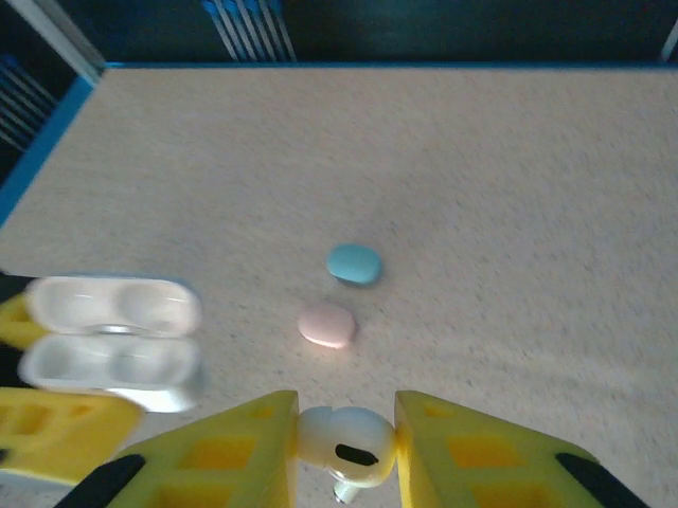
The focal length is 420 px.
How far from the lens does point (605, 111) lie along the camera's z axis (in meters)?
0.483

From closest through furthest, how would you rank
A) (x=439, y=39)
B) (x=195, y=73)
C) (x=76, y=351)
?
(x=76, y=351)
(x=439, y=39)
(x=195, y=73)

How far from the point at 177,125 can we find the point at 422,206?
417 mm

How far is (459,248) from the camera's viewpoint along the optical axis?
1.474ft

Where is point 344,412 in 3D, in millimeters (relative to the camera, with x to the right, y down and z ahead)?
(1, 33, 89)

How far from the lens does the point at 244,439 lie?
70 mm

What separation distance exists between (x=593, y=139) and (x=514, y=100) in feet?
0.352

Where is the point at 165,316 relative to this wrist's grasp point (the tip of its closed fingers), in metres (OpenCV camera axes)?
(-0.062, -0.014, 0.051)

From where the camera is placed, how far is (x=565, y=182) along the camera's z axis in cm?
45.5

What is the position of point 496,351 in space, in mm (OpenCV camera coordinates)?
(148, 89, 393)

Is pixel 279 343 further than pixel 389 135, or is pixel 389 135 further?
pixel 389 135

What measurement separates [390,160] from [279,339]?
25.8 centimetres

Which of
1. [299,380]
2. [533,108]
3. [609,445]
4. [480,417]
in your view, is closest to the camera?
[480,417]

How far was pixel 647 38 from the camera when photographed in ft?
1.606

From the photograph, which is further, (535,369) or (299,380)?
(299,380)

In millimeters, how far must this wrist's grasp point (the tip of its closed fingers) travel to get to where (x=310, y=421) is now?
9

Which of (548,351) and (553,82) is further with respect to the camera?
(553,82)

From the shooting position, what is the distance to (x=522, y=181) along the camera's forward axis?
1.532 ft

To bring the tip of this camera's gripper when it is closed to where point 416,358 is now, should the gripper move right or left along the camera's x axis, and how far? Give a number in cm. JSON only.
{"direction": "right", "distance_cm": 7.4}

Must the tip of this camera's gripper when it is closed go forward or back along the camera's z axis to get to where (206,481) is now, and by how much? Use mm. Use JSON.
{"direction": "back", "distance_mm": 35}

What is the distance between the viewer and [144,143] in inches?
25.55

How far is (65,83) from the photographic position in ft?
2.546

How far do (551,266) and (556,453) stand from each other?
39.9 cm

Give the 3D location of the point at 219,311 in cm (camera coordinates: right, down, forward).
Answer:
(-14.0, 6.2, 48.3)

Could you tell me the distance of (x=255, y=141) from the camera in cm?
59.3

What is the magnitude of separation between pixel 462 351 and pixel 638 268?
188mm

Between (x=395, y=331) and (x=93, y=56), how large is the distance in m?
0.784
